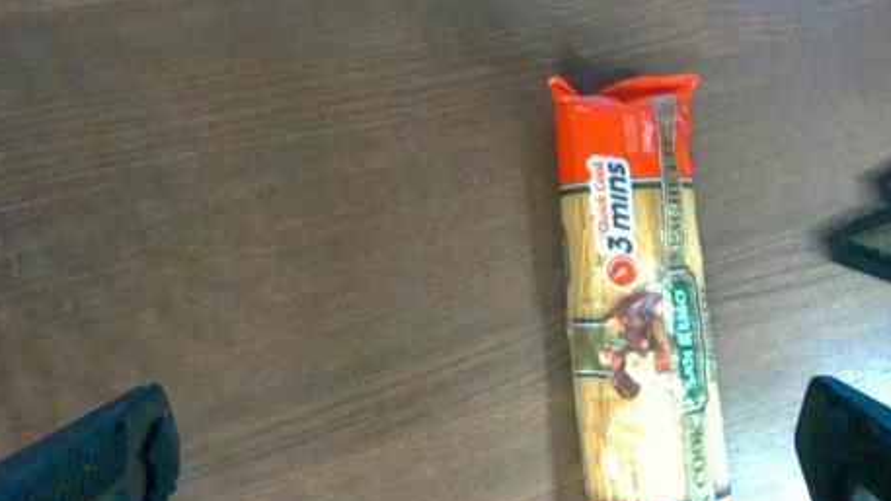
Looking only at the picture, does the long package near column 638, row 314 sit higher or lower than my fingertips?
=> The long package near column 638, row 314 is higher in the picture.
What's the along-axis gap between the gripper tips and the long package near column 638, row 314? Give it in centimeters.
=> Close to 21.6 cm.
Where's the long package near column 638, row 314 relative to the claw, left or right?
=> I'd say right.
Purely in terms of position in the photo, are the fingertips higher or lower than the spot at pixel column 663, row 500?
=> The fingertips are higher in the photo.
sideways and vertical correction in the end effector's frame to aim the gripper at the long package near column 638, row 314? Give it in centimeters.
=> Move 8.2 cm to the right and 14.4 cm down.
